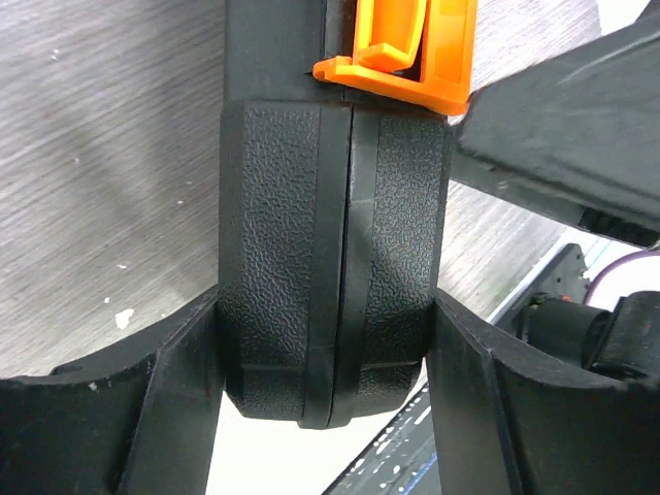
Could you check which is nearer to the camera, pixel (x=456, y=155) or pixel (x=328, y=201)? pixel (x=328, y=201)
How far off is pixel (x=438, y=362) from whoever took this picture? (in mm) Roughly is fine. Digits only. 121
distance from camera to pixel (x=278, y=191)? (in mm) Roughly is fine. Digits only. 105
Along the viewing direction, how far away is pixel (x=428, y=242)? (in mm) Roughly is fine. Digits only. 114
